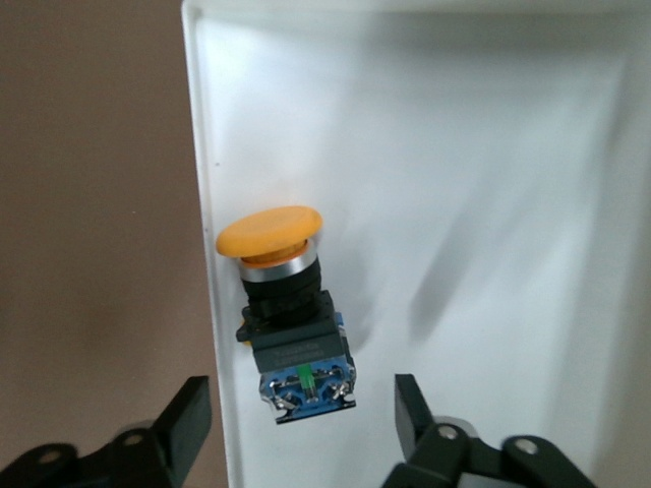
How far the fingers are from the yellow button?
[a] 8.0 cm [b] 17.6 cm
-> a
